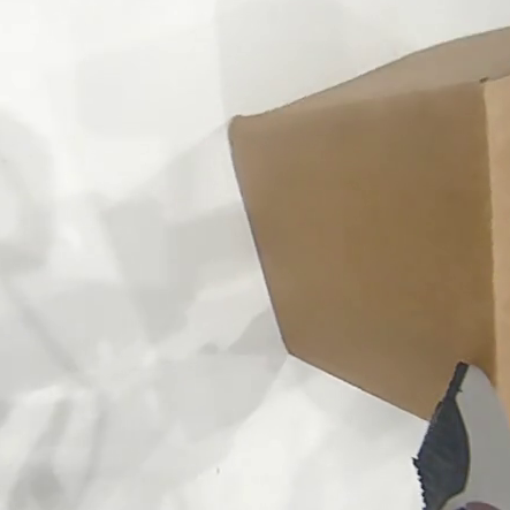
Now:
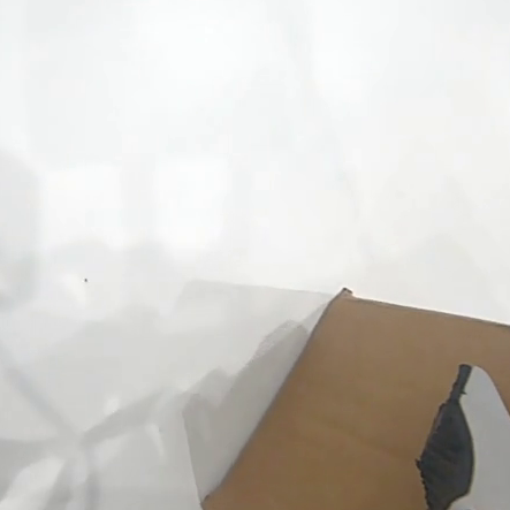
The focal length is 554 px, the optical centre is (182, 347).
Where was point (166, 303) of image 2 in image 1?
[319, 0]
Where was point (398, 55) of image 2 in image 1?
out of view
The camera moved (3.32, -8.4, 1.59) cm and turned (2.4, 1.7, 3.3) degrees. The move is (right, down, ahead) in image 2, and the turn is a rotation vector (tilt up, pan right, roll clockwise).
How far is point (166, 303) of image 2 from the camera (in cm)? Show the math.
Match in image 1: (319, 0)
Lens distortion: too large to triangulate
Depth by eye ≈ 14.5 cm
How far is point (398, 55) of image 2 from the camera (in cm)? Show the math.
Match in image 1: out of view, so can't triangulate
Depth by eye ≈ 16.5 cm
